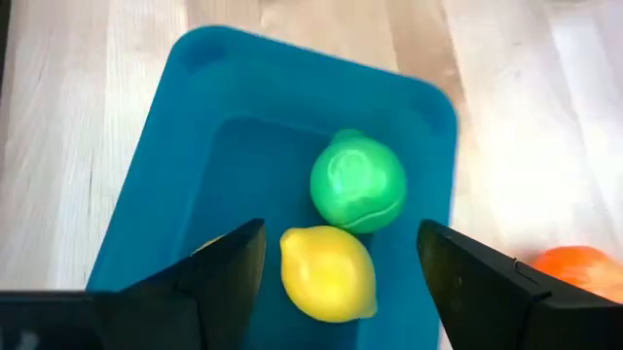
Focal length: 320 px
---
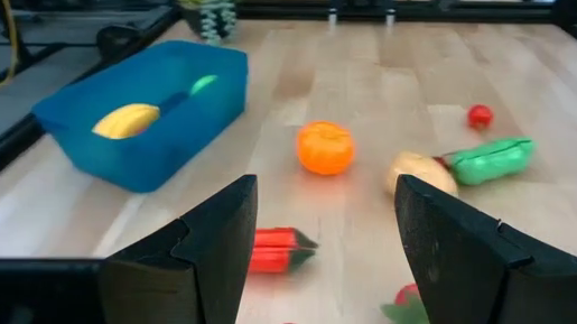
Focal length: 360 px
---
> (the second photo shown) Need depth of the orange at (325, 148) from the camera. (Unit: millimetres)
314 millimetres or so.
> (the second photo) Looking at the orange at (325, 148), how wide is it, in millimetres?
Just about 51 millimetres.
